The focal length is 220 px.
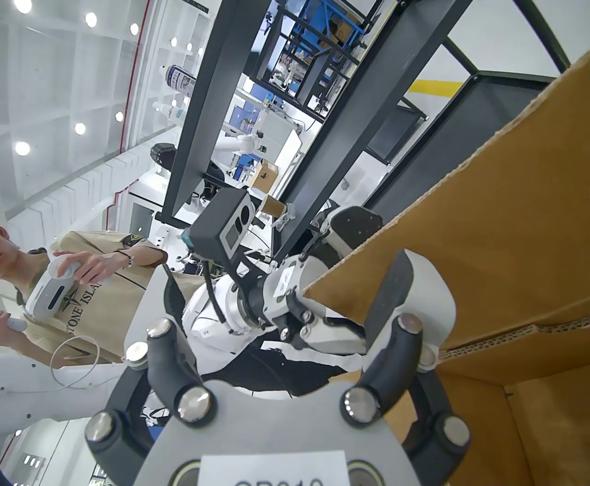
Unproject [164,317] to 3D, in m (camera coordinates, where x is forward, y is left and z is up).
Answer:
(0.086, 0.048, -0.030)

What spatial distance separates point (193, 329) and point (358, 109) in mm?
590

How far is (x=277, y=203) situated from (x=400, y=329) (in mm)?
717

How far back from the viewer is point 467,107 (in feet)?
2.180

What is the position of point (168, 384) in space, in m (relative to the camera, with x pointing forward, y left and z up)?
(0.063, 0.035, -0.041)

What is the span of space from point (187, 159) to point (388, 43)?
58.3 centimetres

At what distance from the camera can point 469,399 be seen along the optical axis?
19.0 cm

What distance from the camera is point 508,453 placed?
17.0 centimetres

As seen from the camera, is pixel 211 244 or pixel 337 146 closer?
pixel 211 244

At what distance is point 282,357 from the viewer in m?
0.890

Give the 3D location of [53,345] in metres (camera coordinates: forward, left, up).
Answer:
(0.569, 0.641, -0.287)

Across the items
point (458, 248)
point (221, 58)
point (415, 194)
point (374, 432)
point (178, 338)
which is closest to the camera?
point (374, 432)

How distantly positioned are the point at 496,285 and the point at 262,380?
84.1 centimetres

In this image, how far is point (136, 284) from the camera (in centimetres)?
68.7

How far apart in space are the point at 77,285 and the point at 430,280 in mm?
901

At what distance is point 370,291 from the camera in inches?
6.10

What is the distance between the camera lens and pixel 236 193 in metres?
0.198

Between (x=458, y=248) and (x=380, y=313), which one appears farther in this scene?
(x=458, y=248)

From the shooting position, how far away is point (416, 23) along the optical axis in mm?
429

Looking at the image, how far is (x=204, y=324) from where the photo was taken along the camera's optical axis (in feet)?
0.979

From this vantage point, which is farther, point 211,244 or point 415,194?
point 415,194

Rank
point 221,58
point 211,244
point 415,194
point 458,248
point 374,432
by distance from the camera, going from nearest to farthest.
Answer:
point 374,432 < point 458,248 < point 211,244 < point 221,58 < point 415,194

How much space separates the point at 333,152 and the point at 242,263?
446mm
